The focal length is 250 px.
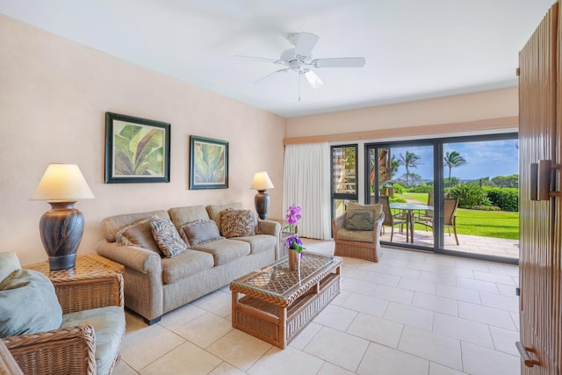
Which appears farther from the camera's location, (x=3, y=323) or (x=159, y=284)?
(x=159, y=284)

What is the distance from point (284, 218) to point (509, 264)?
395 cm

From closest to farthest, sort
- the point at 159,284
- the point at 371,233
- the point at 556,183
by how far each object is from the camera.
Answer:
1. the point at 556,183
2. the point at 159,284
3. the point at 371,233

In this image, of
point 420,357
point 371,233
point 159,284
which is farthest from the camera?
point 371,233

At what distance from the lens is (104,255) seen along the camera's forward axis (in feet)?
8.30

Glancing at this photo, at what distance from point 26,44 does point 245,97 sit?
2.72 metres

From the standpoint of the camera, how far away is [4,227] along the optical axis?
85.7 inches

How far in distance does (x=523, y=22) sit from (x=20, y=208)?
486 centimetres

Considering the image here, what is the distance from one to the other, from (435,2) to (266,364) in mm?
3089

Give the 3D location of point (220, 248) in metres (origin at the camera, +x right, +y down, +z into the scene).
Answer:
(-0.71, 0.72, 2.93)

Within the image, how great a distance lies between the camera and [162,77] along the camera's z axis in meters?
3.33

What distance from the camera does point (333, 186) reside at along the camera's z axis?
5.48 metres

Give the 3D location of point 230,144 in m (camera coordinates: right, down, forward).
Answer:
(-0.90, -0.76, 4.41)

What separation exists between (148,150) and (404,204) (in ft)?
14.5

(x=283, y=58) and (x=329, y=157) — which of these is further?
(x=329, y=157)

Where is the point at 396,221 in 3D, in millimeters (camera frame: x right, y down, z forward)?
(2236, 663, 4816)

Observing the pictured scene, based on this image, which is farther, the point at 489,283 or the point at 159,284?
the point at 489,283

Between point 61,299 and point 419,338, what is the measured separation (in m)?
2.72

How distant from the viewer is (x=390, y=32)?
2.42 metres

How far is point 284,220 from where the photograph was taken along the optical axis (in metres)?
4.71

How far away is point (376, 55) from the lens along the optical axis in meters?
2.87

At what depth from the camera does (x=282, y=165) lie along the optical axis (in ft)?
19.1

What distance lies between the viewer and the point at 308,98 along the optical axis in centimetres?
443
